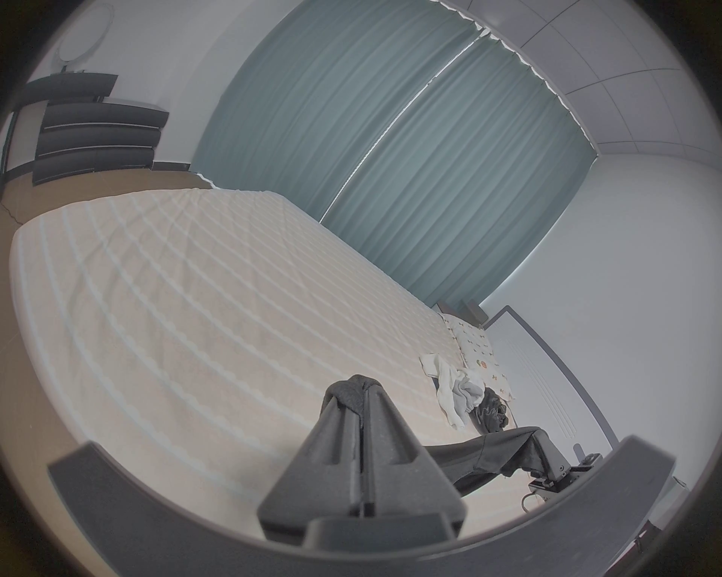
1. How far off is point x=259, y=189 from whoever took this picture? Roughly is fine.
Approximately 1.6 m.
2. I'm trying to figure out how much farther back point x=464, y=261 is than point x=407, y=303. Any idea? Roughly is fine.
Approximately 0.4 m.
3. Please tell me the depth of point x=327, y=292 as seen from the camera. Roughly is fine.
Approximately 0.7 m.
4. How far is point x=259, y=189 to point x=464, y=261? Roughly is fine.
Approximately 2.0 m.
